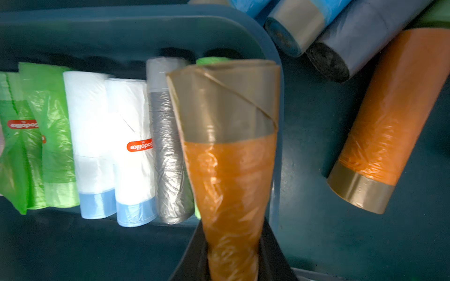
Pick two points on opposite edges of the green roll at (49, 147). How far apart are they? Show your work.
Real span ~ 14.7 cm
Edge pixels: (44, 64), (54, 206)
Span in the image = sqrt((54 - 44)**2 + (206 - 64)**2) = 142 px
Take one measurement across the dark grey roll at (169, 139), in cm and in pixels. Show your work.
Real span ~ 15.3 cm
Edge pixels: (166, 57), (174, 223)
Span in the image = sqrt((174 - 166)**2 + (223 - 57)**2) = 166 px
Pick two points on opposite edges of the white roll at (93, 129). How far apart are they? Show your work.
Real span ~ 14.6 cm
Edge pixels: (86, 72), (104, 217)
Span in the image = sqrt((104 - 86)**2 + (217 - 72)**2) = 146 px
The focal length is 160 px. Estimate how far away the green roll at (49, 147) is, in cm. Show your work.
Depth = focal length * real span / span in the image = 160 * 14.7 / 142 = 16.6 cm
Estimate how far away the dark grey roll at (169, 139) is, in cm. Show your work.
Depth = focal length * real span / span in the image = 160 * 15.3 / 166 = 14.7 cm
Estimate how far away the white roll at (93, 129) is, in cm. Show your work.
Depth = focal length * real span / span in the image = 160 * 14.6 / 146 = 16.0 cm
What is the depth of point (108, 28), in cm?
12.7
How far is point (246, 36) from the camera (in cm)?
11.2
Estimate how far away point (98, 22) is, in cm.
11.9
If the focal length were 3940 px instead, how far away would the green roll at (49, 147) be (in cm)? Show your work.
Depth = focal length * real span / span in the image = 3940 * 14.7 / 142 = 407.9 cm
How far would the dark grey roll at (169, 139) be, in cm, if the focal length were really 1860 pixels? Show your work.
Depth = focal length * real span / span in the image = 1860 * 15.3 / 166 = 171.4 cm
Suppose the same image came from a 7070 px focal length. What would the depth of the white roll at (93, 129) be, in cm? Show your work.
Depth = focal length * real span / span in the image = 7070 * 14.6 / 146 = 707.0 cm
